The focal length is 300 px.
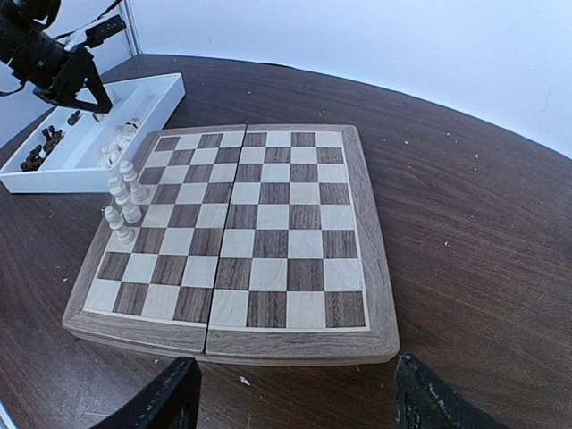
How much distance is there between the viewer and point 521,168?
0.37 metres

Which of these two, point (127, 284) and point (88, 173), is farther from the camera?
point (88, 173)

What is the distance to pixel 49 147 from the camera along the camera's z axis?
0.41 m

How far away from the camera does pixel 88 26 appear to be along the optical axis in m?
0.27

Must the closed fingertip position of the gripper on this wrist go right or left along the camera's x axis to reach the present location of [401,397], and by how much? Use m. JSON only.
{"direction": "right", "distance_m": 0.036}

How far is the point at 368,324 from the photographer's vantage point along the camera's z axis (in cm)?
21.2

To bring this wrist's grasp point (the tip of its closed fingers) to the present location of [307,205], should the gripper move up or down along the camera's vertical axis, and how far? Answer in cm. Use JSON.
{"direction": "up", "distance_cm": 6.1}

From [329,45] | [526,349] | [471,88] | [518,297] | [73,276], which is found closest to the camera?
[526,349]

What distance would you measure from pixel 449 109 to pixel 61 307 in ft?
2.09

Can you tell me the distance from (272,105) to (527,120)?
475mm

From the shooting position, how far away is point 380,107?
1.528 ft

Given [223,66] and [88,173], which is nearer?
[88,173]

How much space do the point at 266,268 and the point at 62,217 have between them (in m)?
0.29

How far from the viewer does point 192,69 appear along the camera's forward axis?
1.978 feet

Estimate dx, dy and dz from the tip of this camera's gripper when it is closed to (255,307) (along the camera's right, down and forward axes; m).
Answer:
(-0.028, 0.019, 0.130)

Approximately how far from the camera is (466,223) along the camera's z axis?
303mm

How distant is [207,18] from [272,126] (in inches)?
17.63

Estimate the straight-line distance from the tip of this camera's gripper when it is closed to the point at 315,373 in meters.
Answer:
0.14

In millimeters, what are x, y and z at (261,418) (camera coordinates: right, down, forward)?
(-21, 152, 187)

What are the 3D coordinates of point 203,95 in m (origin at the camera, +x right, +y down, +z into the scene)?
(-0.157, -0.211, 0.507)

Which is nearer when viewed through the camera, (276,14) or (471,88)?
(471,88)

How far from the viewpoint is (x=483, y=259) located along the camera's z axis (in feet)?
0.89

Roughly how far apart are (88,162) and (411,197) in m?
0.43

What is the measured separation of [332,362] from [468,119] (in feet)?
1.53

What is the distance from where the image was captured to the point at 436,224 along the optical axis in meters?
0.30

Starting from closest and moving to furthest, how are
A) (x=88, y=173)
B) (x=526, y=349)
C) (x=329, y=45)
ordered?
(x=526, y=349), (x=88, y=173), (x=329, y=45)

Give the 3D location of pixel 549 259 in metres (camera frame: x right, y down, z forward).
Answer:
(0.305, 0.056, 0.263)
